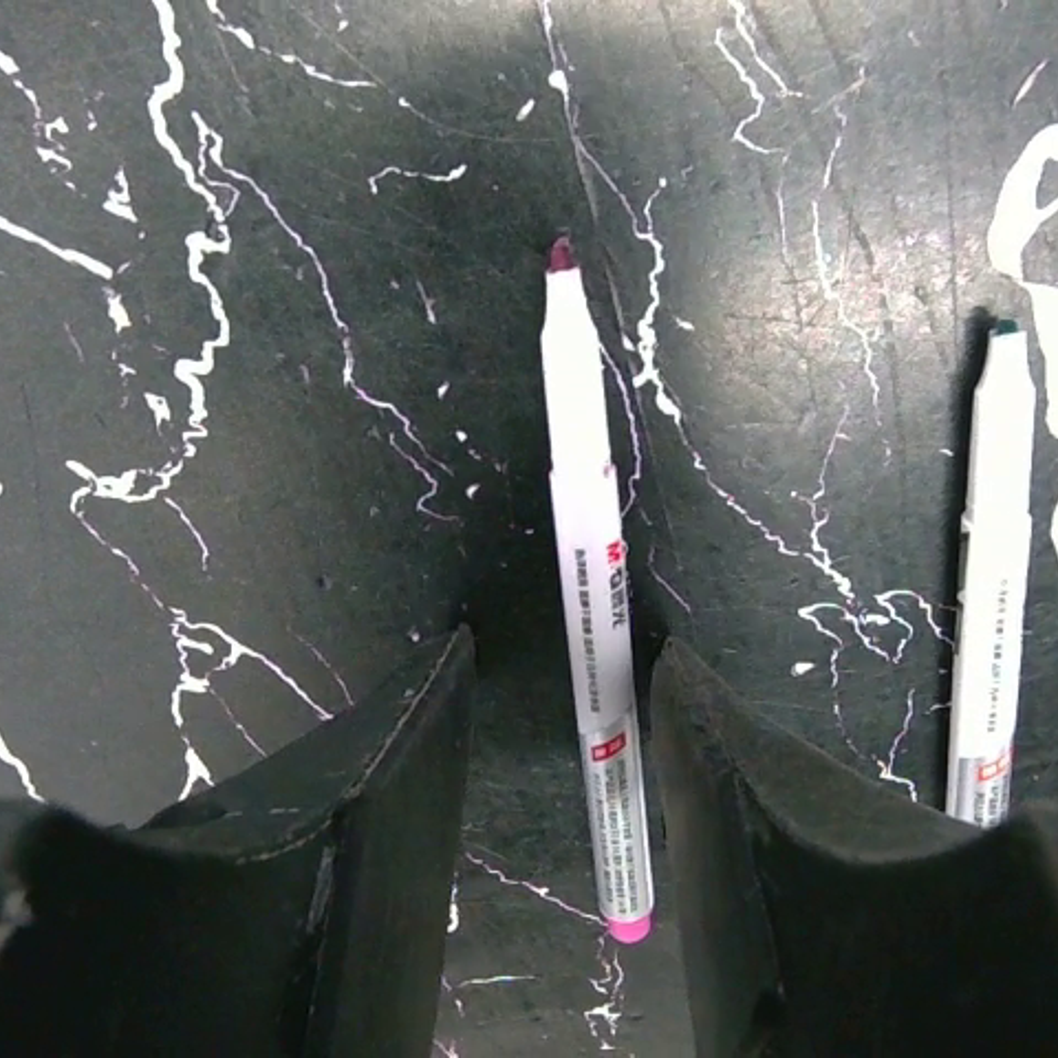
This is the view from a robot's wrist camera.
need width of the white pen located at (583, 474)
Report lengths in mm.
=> 10 millimetres
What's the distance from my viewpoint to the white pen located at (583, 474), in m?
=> 0.127 metres
